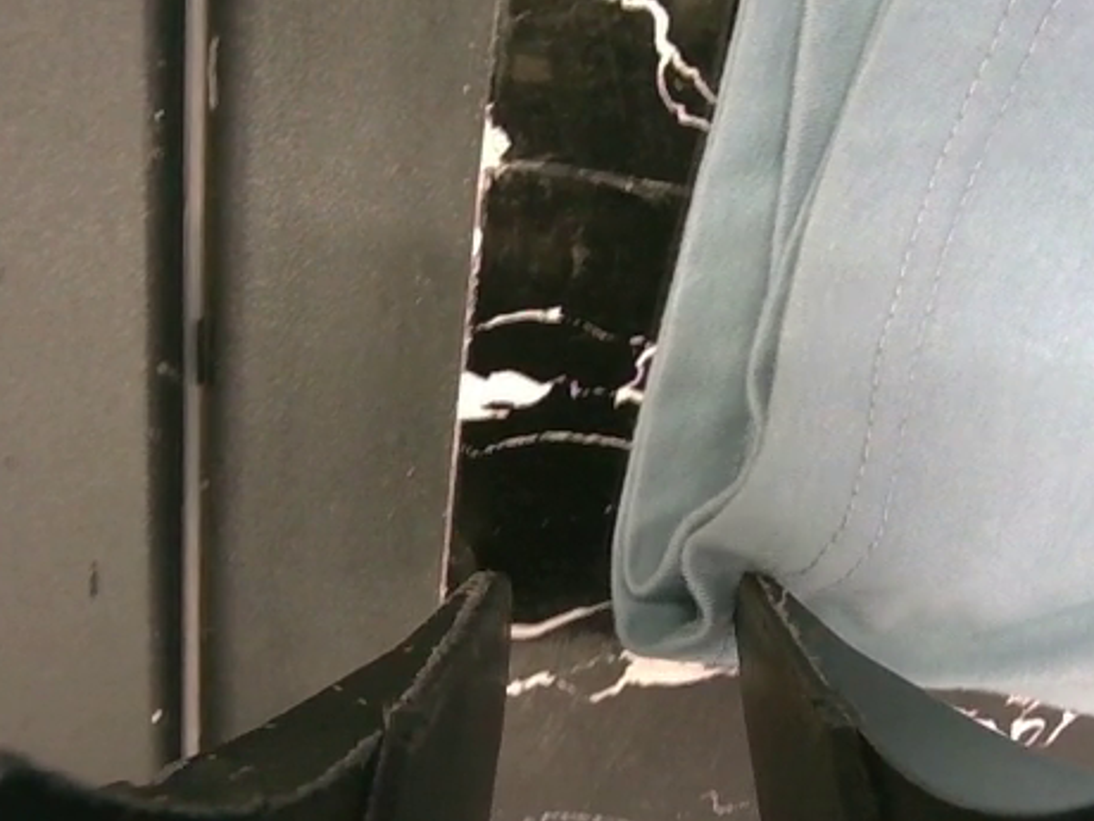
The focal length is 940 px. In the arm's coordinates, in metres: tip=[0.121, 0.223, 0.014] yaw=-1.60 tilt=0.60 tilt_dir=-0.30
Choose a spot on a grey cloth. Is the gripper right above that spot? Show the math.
Grey cloth: pixel (1019, 360)
Spot straight below the gripper: (616, 591)
Gap right in the picture ≈ 0.065 m
Gap up in the picture ≈ 0.036 m
Picture right, in the arm's axes = (cos(yaw), sin(yaw)) = (cos(-1.60), sin(-1.60)) = (-0.029, -1.000)
Picture up, in the arm's axes = (-sin(yaw), cos(yaw)) = (1.000, -0.029)
Move = gap right × picture right + gap up × picture up = 0.065 × (-0.029, -1.000) + 0.036 × (1.000, -0.029) = (0.034, -0.066) m
New position = tip + move = (0.121, 0.223) + (0.034, -0.066) = (0.155, 0.157) m
Length of the move = √(0.034² + (-0.066)²) = 0.074 m
Lined up (within 0.02 m)? 0.074 ≥ 0.02, so no
